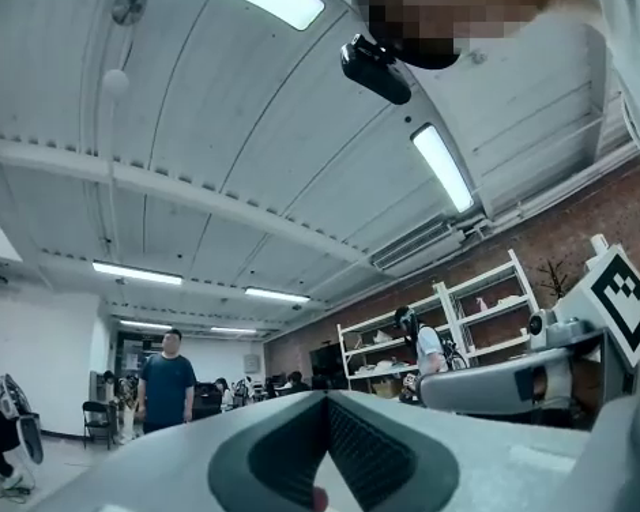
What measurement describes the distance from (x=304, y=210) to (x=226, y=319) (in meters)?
4.303

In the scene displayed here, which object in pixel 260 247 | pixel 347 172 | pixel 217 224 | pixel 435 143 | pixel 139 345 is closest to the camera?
pixel 435 143

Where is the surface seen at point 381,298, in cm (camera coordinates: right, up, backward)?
(128.8, -87.1, -408.3)

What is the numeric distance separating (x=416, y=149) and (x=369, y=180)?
0.572 meters

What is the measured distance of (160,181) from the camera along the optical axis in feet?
5.370

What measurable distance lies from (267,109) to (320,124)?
0.440m

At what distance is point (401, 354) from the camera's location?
3.324m

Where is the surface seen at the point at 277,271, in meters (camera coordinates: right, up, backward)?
(-0.766, -0.271, -3.622)

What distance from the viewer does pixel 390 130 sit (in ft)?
5.553

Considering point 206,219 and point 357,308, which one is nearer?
point 206,219

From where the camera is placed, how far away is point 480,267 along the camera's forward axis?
2828 mm

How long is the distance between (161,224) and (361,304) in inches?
155.22

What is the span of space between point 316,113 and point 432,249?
2.529 metres

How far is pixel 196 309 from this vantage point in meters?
4.585

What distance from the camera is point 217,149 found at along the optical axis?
163.8 cm

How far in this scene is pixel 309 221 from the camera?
8.682ft

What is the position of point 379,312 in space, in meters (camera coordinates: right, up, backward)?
(1.231, -1.151, -4.035)

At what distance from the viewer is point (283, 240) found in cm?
289.5

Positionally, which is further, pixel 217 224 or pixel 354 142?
pixel 217 224

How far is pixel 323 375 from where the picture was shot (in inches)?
156.92

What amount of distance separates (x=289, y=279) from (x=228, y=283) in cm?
119.1

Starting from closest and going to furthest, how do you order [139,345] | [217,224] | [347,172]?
[347,172]
[217,224]
[139,345]

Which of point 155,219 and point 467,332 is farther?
point 467,332
